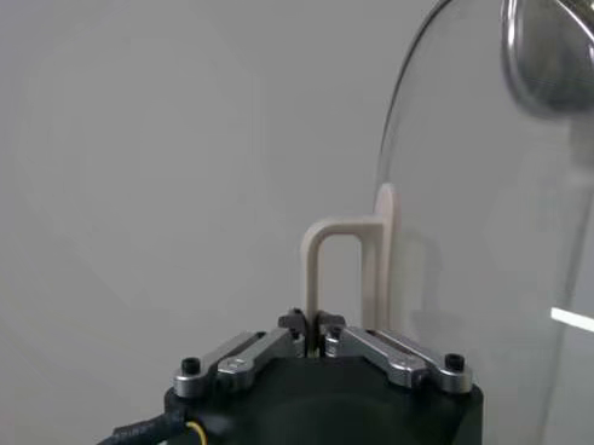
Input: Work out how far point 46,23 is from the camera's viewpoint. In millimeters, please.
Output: 549 millimeters.
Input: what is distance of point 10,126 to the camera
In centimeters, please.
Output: 57.0 centimeters.
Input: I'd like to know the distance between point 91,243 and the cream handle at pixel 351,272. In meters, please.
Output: 0.386 meters.
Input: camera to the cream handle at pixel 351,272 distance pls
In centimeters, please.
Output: 56.2 centimeters.
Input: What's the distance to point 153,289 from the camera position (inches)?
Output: 23.0 inches.
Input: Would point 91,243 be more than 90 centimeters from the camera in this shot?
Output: No.
